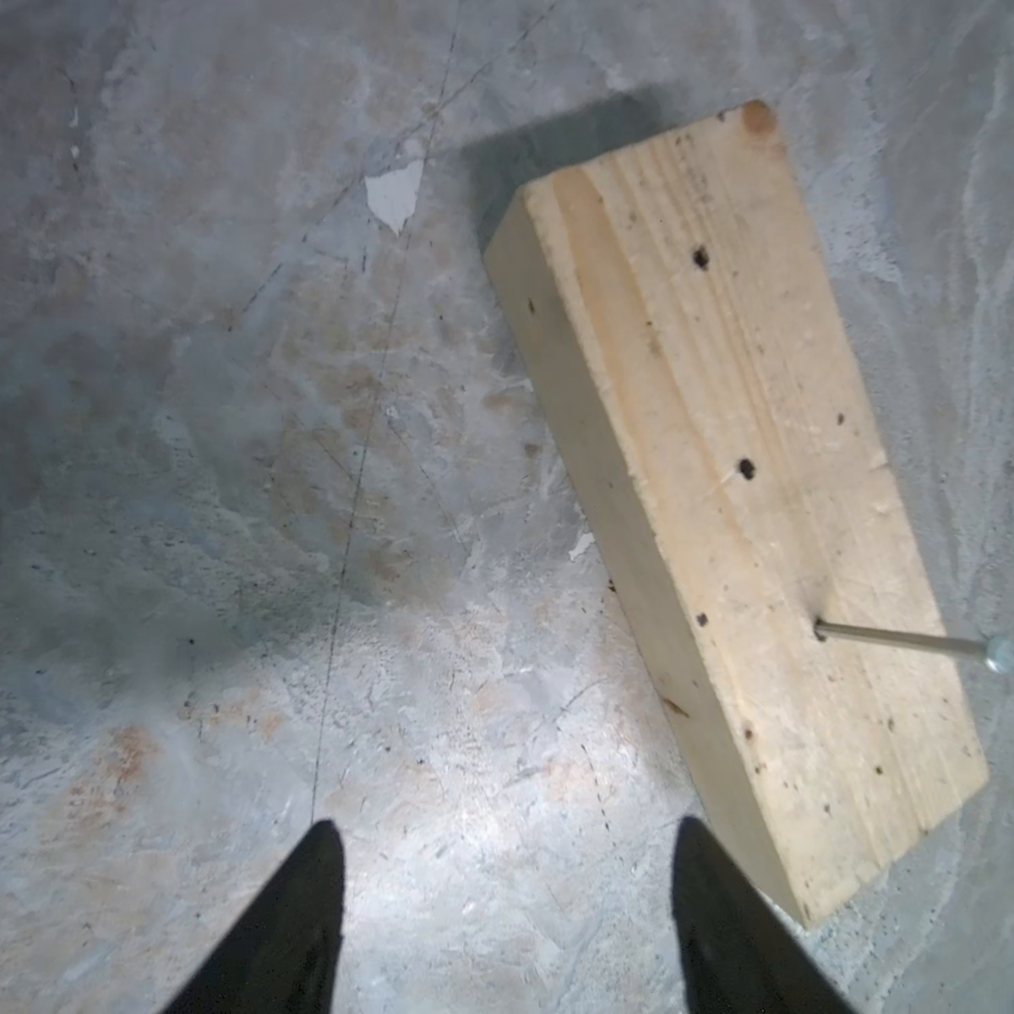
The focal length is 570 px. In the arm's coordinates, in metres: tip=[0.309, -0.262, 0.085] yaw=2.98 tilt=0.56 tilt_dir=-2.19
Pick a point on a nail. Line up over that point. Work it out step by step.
Nail: pixel (913, 642)
Spot straight below the gripper: (436, 706)
Offset right in the picture ≈ 0.097 m
Offset up in the picture ≈ 0.025 m
Picture right, in the arm's axes = (cos(yaw), sin(yaw)) = (cos(2.98), sin(2.98)) = (-0.987, 0.161)
Picture up, in the arm's axes = (-sin(yaw), cos(yaw)) = (-0.161, -0.987)
Move = offset right · picture right + offset up · picture up = 0.097 · (-0.987, 0.161) + 0.025 · (-0.161, -0.987) = (-0.100, -0.009) m
New position = tip + move = (0.309, -0.262) + (-0.100, -0.009) = (0.209, -0.271) m
Length of the move = √((-0.100)² + (-0.009)²) = 0.100 m
Lined up before the move (within 0.02 m)? 0.100 ≥ 0.02, so no
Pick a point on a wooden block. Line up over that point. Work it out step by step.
Wooden block: pixel (653, 255)
Spot straight below the gripper: (436, 706)
Offset right in the picture ≈ 0.048 m
Offset up in the picture ≈ 0.114 m
Picture right, in the arm's axes = (cos(yaw), sin(yaw)) = (cos(2.98), sin(2.98)) = (-0.987, 0.161)
Picture up, in the arm's axes = (-sin(yaw), cos(yaw)) = (-0.161, -0.987)
Move = offset right · picture right + offset up · picture up = 0.048 · (-0.987, 0.161) + 0.114 · (-0.161, -0.987) = (-0.066, -0.105) m
New position = tip + move = (0.309, -0.262) + (-0.066, -0.105) = (0.243, -0.367) m
Length of the move = √((-0.066)² + (-0.105)²) = 0.124 m
Lined up before the move (within 0.02 m)? 0.124 ≥ 0.02, so no
